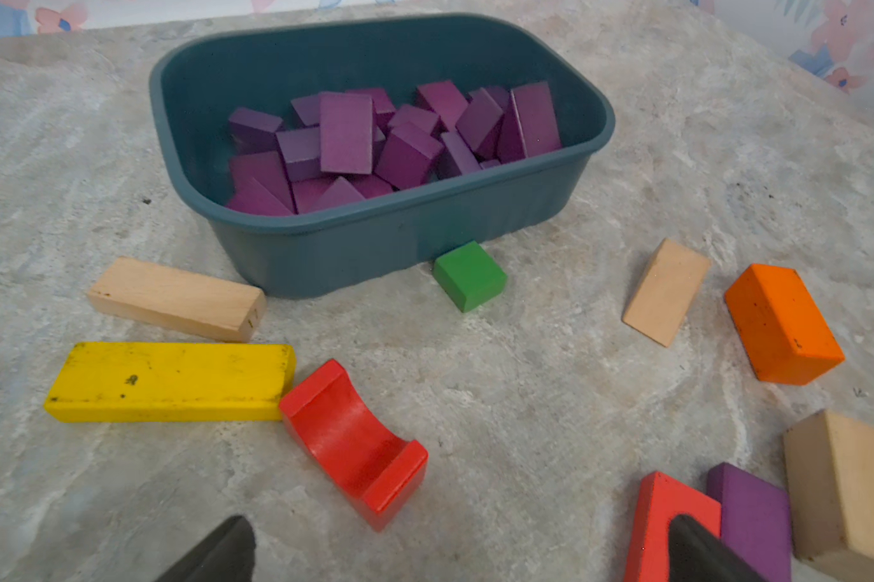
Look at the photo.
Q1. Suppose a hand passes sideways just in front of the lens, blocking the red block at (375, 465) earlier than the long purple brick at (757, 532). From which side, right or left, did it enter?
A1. left

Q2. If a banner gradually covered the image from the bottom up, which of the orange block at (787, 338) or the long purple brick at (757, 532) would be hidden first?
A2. the long purple brick

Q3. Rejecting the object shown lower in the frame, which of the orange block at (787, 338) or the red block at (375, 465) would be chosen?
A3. the orange block

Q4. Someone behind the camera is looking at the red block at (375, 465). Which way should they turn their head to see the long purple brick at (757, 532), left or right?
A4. right

